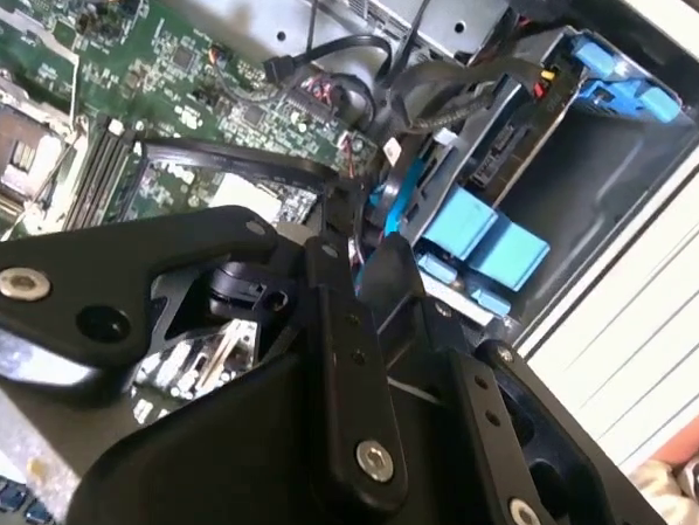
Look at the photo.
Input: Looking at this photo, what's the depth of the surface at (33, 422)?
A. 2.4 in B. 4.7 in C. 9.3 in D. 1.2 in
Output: A.
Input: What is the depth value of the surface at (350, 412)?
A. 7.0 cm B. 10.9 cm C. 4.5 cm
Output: A.
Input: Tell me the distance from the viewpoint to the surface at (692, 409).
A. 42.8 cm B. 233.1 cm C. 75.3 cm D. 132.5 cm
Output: A.
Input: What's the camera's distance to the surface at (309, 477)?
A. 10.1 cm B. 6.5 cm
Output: B.
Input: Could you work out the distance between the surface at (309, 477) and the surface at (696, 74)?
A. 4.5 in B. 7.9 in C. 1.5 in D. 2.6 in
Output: B.
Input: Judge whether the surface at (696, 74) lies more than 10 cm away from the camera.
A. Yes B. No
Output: A.
